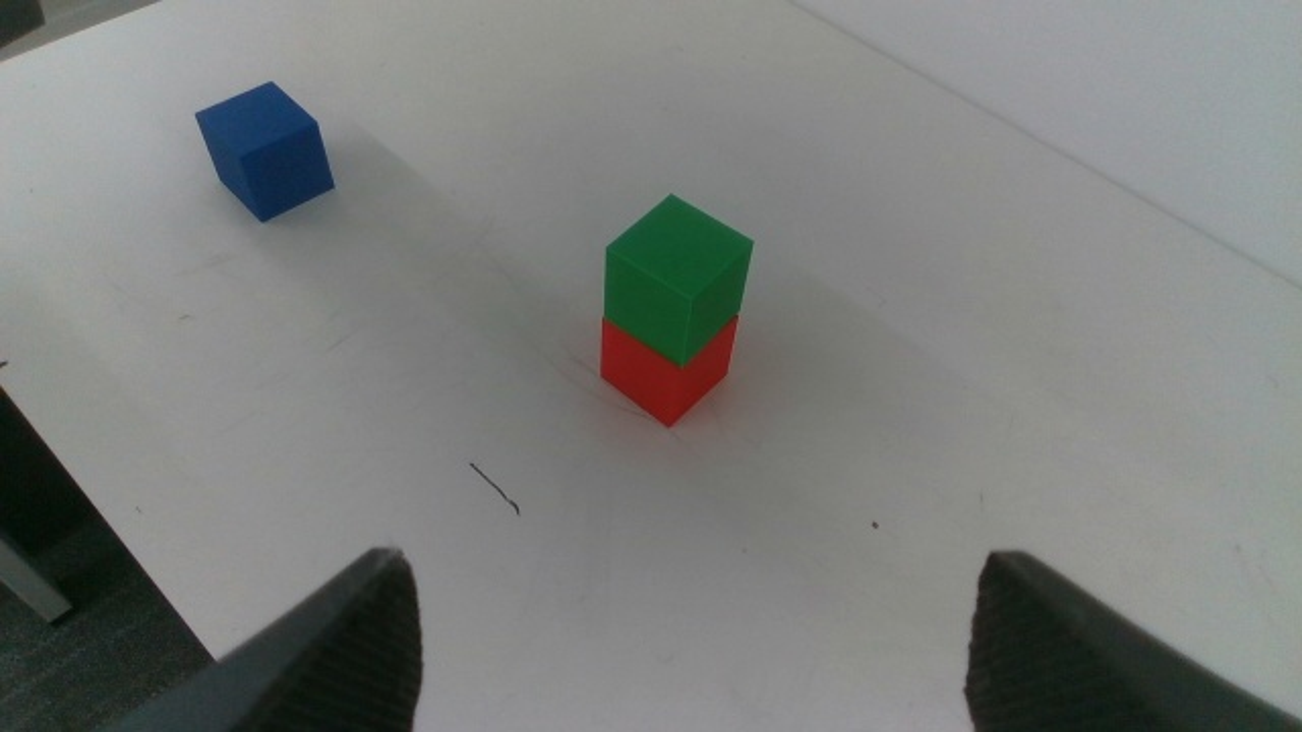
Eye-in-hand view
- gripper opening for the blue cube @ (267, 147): 6.6cm
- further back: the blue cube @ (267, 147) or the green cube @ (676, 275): the blue cube
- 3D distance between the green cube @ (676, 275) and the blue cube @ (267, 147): 26.7cm
